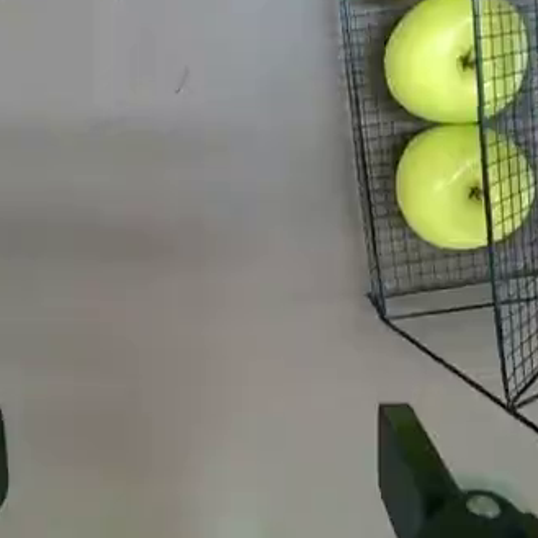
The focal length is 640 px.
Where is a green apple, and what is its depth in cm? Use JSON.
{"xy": [443, 197], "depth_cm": 51.7}
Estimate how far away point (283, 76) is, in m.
0.576
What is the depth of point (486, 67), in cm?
49.2
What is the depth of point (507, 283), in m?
0.610
